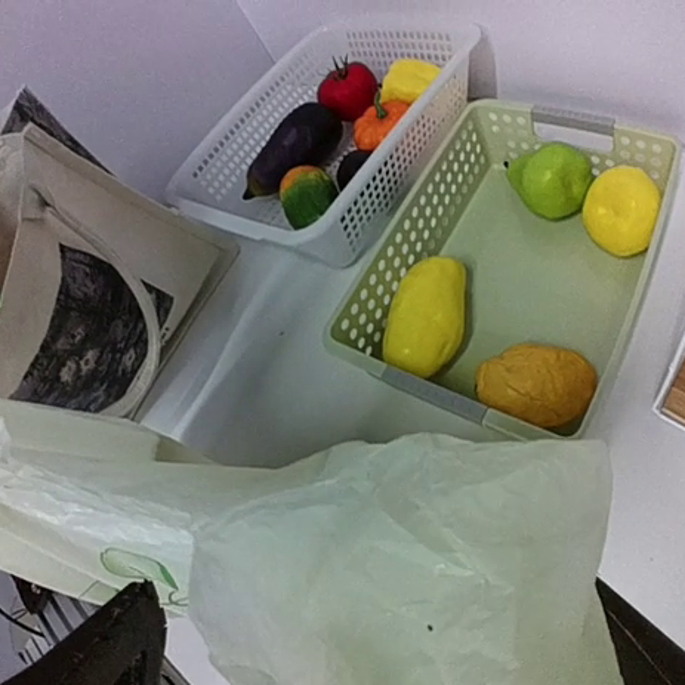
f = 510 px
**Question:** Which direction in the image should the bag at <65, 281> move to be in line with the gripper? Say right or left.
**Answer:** right

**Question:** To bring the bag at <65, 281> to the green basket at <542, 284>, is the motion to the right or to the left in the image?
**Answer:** right

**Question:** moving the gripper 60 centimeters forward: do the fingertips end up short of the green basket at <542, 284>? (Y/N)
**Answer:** N

